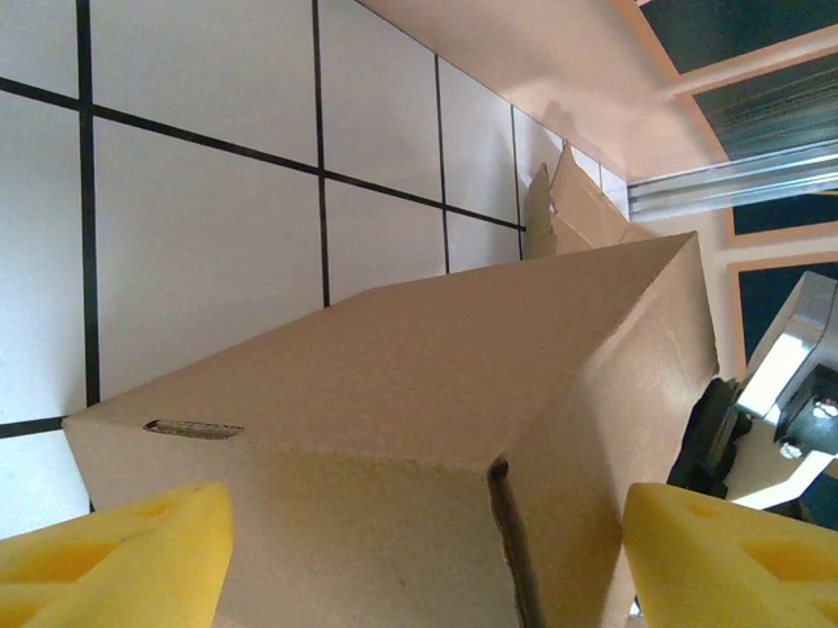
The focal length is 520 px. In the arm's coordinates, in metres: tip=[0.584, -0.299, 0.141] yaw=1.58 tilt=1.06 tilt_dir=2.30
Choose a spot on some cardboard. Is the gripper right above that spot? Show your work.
Cardboard: at (443, 438)
Going straight down, the gripper lands at: (424, 505)
Error right in the image ≈ -0.010 m (measured parallel to the ground, though from here the point appears right of the landing spot)
Error up in the image ≈ 0.013 m
Image right, in the arm's axes = (cos(yaw), sin(yaw)) = (cos(1.58), sin(1.58)) = (-0.009, 1.000)
Image up, in the arm's axes = (-sin(yaw), cos(yaw)) = (-1.000, -0.009)
Move = error right × image right + error up × image up = -0.010 × (-0.009, 1.000) + 0.013 × (-1.000, -0.009) = (-0.013, -0.010) m
Target = tip + move = (0.584, -0.299) + (-0.013, -0.010) = (0.571, -0.309) m
Distance to move = √((-0.013)² + (-0.010)²) = 0.016 m
Lined up (within 0.02 m)? 0.016 < 0.02, so yes
